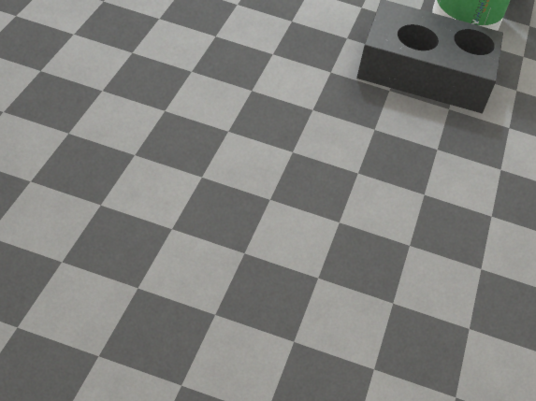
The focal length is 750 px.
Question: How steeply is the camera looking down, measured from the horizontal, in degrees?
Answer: 49

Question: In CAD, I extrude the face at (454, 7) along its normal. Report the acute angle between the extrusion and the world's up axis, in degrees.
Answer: 90

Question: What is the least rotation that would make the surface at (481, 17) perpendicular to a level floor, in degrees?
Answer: 0

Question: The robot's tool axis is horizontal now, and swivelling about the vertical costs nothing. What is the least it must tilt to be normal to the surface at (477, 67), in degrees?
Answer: 90

